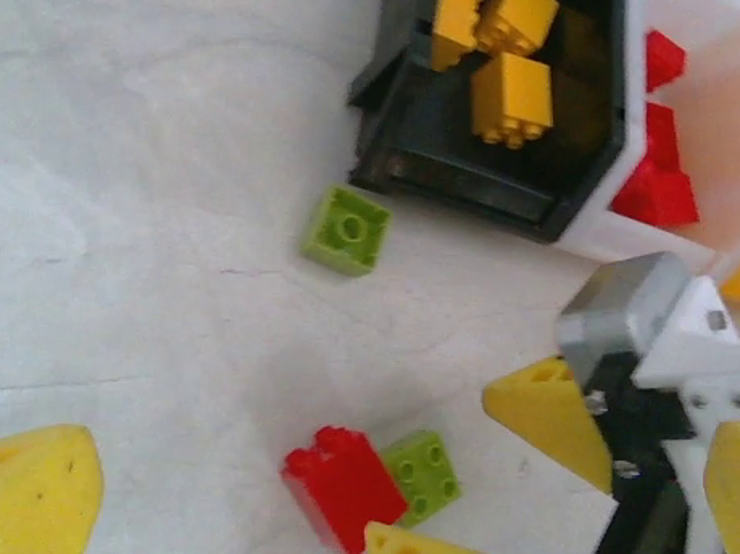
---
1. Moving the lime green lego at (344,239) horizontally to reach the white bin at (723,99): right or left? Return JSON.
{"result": "right"}
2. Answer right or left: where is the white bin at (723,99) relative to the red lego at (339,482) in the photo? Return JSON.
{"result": "right"}
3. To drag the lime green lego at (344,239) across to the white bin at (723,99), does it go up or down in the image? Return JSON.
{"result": "up"}
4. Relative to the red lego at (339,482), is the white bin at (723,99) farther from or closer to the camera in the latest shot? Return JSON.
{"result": "farther"}
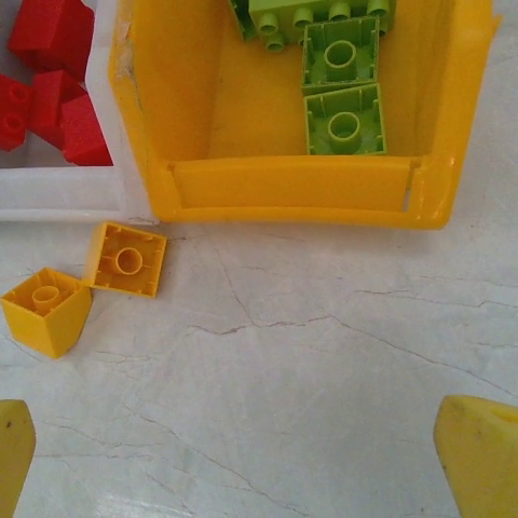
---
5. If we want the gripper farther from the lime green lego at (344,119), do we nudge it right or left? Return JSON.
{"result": "left"}
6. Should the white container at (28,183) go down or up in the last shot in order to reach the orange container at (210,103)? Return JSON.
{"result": "up"}
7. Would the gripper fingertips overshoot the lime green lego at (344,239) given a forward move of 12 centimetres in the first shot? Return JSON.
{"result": false}
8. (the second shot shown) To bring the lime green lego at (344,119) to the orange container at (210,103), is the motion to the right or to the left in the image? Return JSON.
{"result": "left"}
